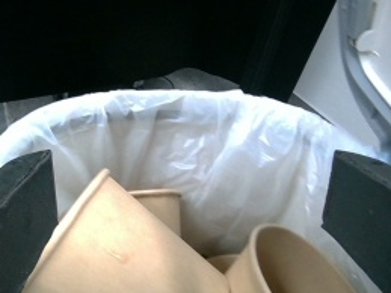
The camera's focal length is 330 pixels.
Operator: Give an estimate of the distance between the white bin liner at (x=183, y=141) and the spot at pixel (x=239, y=106). Use millimetres. Roughly is fine. Digits only.
Robot: 44
Operator: Give me the depth of the white bin liner at (x=183, y=141). Use millimetres. Roughly is fine. Digits only.
Robot: 226
Operator: Need the farther of the spot at pixel (x=239, y=106) and the spot at pixel (x=292, y=45) from the camera.
Robot: spot at pixel (x=292, y=45)
Operator: In the actual world, the spot at pixel (x=289, y=166) is how far from the spot at pixel (x=84, y=11)? Use millimetres. Roughly is fine. Digits only.
Robot: 1181
Operator: Am I right that the spot at pixel (x=289, y=166) is closer to the camera than the spot at pixel (x=84, y=11), or not?
Robot: yes
